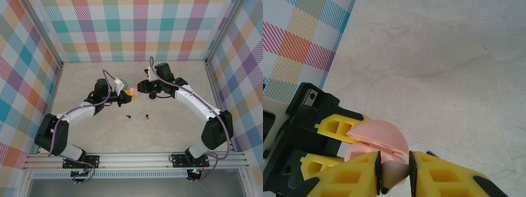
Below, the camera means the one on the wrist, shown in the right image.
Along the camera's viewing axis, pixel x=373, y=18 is 50.8 centimetres out.
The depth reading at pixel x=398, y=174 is 8.7 centimetres.
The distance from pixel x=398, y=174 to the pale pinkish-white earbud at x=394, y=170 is 0.3 centimetres.
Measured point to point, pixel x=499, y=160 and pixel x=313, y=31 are 67.8 centimetres apart.
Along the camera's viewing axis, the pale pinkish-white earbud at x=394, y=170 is 8.8 centimetres out.
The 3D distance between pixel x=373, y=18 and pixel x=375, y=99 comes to 26.6 centimetres.
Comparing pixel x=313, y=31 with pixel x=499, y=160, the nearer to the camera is pixel x=499, y=160.
